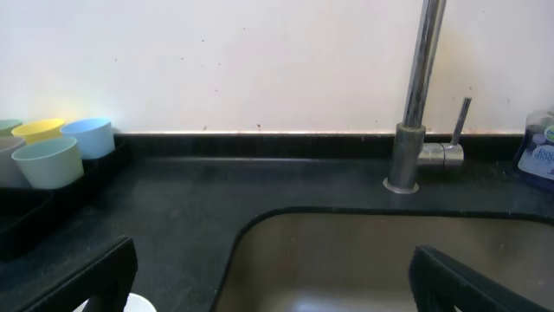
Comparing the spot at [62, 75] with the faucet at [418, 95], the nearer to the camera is the faucet at [418, 95].
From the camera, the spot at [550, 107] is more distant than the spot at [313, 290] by 17.0 cm.
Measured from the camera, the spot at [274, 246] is 32.4 cm away.
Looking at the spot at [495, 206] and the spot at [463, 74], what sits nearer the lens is the spot at [495, 206].
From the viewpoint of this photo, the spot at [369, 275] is 28.5 cm away.
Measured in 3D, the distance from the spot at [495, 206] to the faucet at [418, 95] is 17.4 cm.
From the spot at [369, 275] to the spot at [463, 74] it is 34.9 cm.
